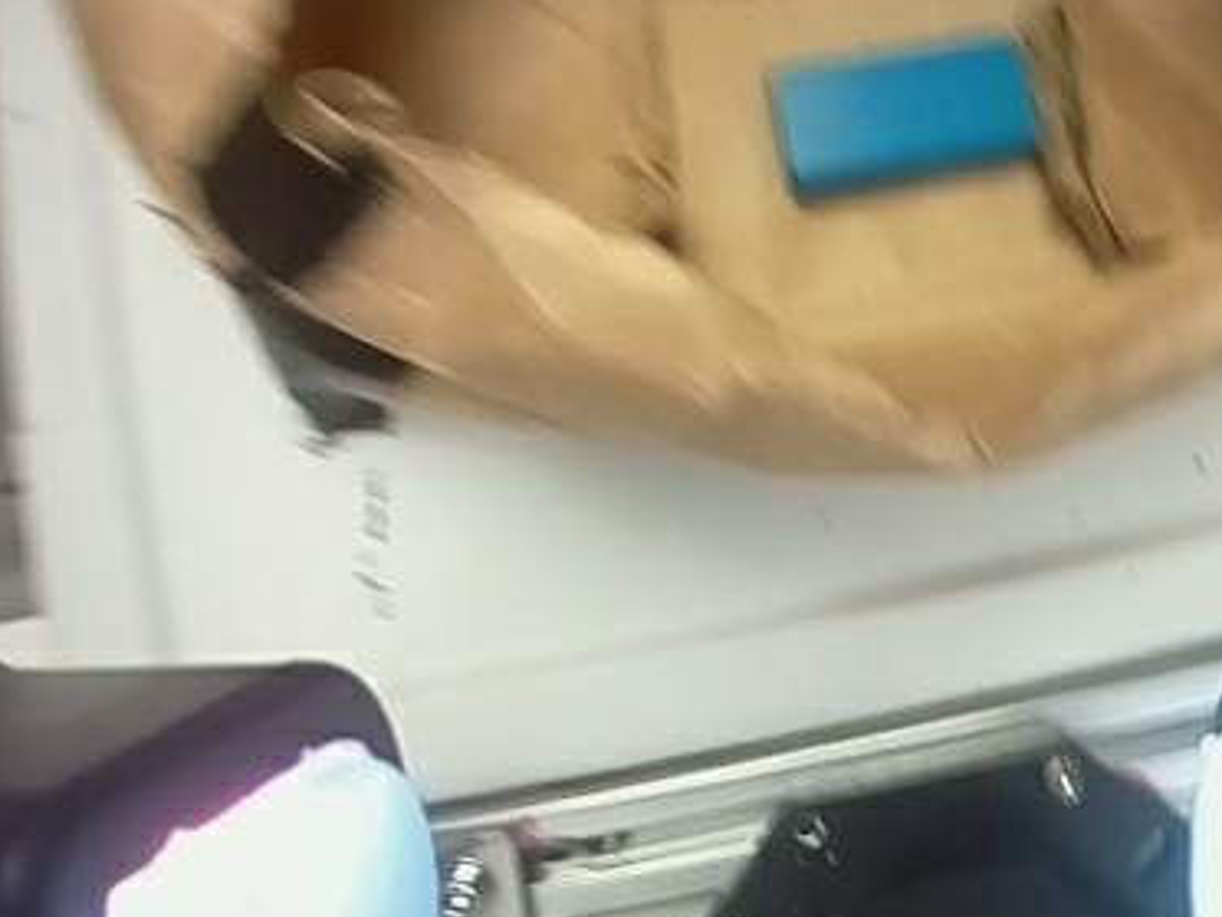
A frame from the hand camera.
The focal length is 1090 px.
The actual length of the blue block located at 878,119 is close to 6.3 cm.
The physical width of the blue block located at 878,119 comes out to 3.2 cm.
Relative to the camera, the brown paper bag located at 448,113 sits at a depth of 27.4 cm.
